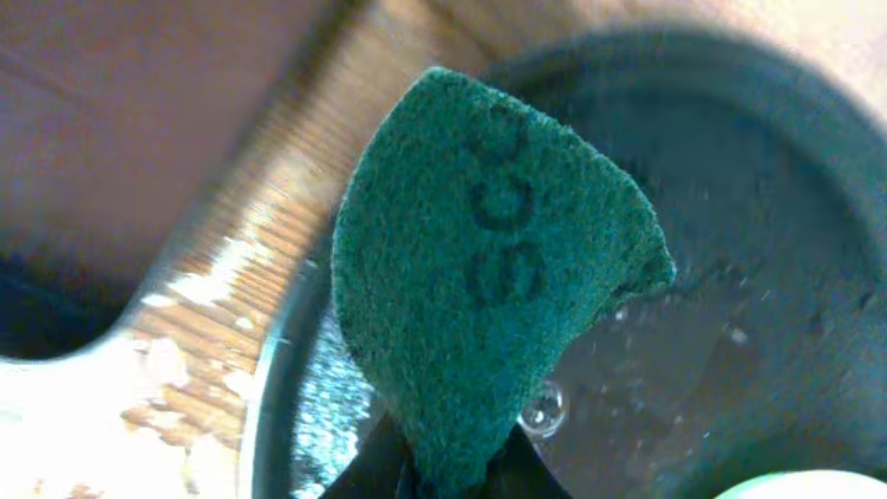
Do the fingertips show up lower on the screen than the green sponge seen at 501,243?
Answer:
yes
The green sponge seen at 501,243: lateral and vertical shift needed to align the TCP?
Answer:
right 0.9 cm, then up 4.3 cm
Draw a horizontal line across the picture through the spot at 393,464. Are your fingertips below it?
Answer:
no
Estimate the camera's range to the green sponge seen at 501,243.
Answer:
6.9 cm
